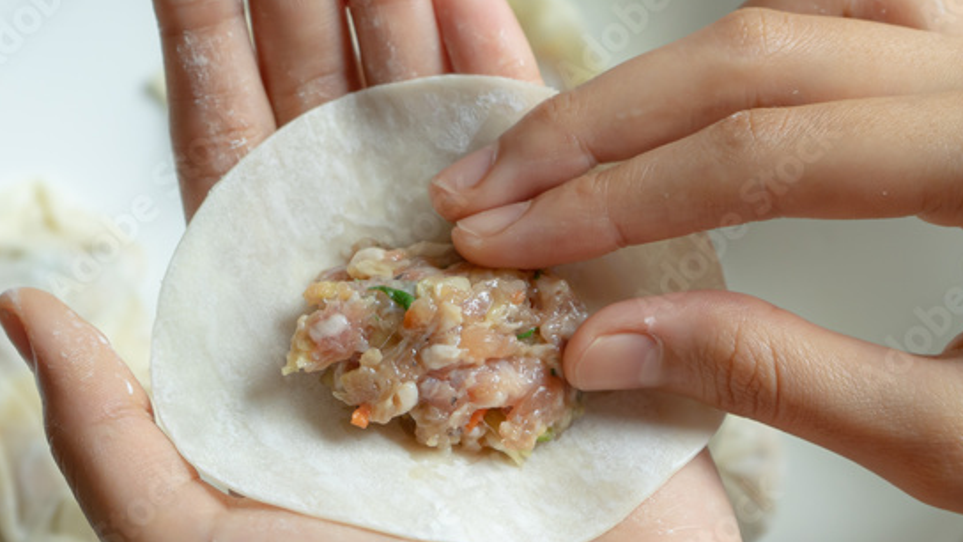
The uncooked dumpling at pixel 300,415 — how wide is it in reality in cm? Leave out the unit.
8.6

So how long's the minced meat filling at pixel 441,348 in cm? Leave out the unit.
4.4

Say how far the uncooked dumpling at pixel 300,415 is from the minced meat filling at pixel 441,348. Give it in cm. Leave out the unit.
2.8

